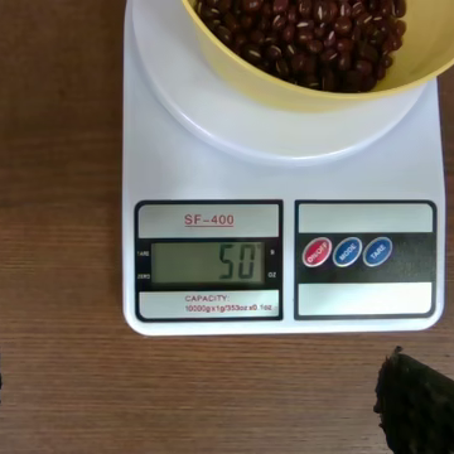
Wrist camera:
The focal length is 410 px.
<question>Compute the distance along the gripper's forward axis from the finger tips to the pale-yellow bowl located at (334, 98). Reply in plain English.</question>
<answer>Projected onto the approach axis, the distance from the fingertips to the pale-yellow bowl located at (334, 98) comes to 6.7cm.</answer>
<question>The gripper must shift which way to line up with the white scale located at (151, 126), left or right? Reply in plain English.</question>
<answer>Horizontally, the white scale located at (151, 126) is offset from the gripper to the left.</answer>
<question>Can you see if the pale-yellow bowl located at (334, 98) is left of the fingertips? Reply YES or NO.</question>
<answer>NO</answer>
<question>Should the arm shift up or down, in the image from its camera, to be aimed at the white scale located at (151, 126)? Reply in plain English.</question>
<answer>Going by the hand-eye camera, the hand must shift toward the white scale located at (151, 126) up.</answer>
